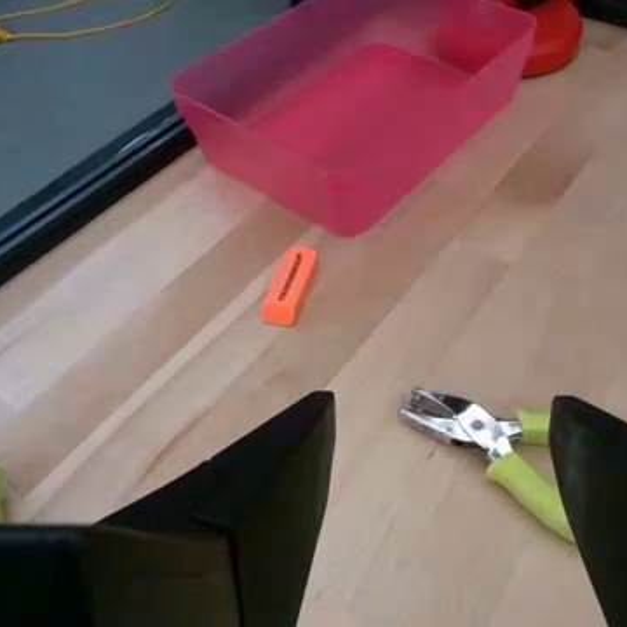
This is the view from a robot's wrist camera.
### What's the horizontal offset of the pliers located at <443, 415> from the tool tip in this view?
Right 1.9 centimeters.

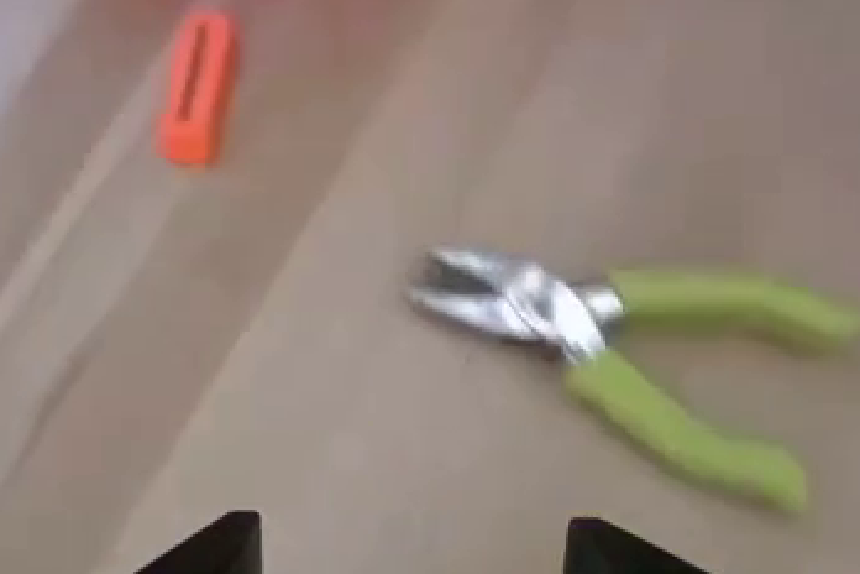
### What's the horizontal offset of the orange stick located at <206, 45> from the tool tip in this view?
Left 6.0 centimeters.

